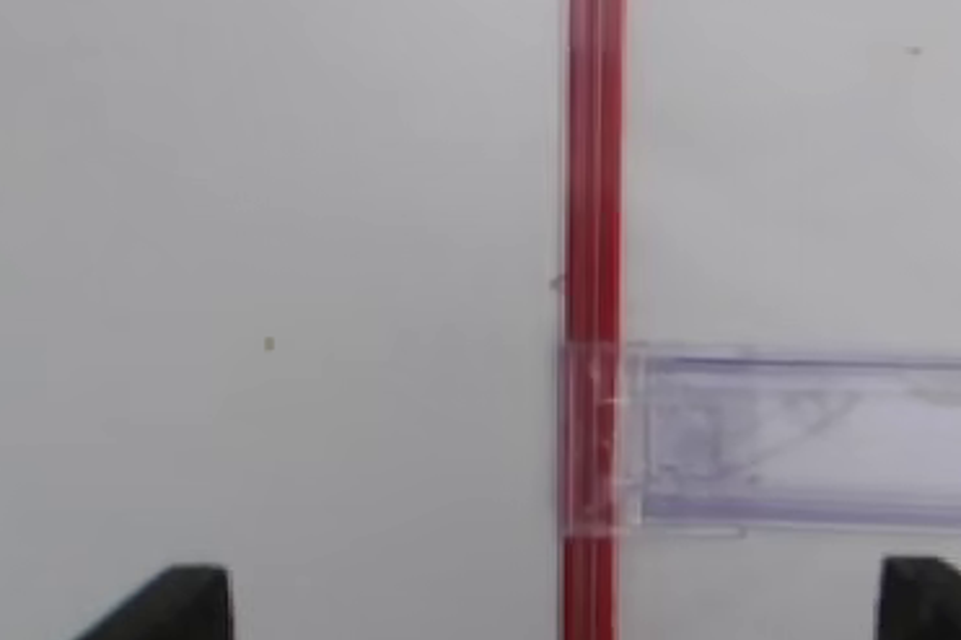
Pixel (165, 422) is 0 millimetres above the table.
